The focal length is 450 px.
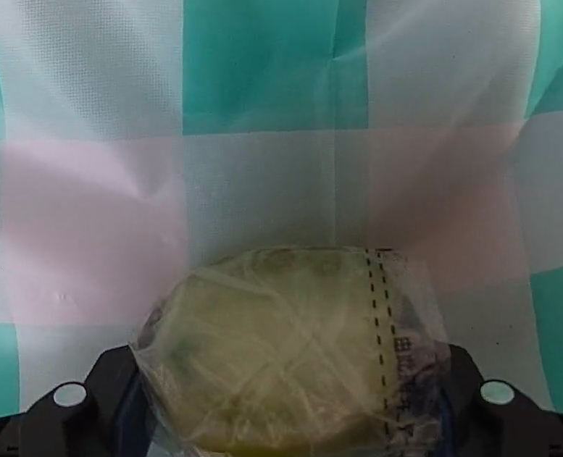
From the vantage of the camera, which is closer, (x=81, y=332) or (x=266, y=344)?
(x=266, y=344)

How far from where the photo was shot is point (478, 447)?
2.77 inches

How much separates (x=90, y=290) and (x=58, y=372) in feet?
0.086

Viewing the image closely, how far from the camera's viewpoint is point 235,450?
81 mm

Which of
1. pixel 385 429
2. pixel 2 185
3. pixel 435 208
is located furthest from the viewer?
pixel 435 208

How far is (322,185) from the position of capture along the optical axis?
0.123 metres

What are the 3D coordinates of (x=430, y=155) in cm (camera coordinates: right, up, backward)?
(4.3, 2.0, -12.1)

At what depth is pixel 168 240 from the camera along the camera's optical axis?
0.399 ft

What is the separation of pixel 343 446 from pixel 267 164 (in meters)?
0.075

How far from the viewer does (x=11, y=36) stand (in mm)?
90

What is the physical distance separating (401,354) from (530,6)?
102mm

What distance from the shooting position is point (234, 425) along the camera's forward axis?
0.270 feet

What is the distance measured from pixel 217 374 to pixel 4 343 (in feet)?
0.230

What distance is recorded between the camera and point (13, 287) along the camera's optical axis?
10.9 centimetres

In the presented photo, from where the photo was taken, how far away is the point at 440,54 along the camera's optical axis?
0.361 ft

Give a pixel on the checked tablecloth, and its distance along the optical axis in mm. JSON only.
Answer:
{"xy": [71, 84], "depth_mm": 100}

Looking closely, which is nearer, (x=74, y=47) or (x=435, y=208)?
(x=74, y=47)

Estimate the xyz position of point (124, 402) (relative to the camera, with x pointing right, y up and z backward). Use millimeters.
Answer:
(-31, -35, -81)
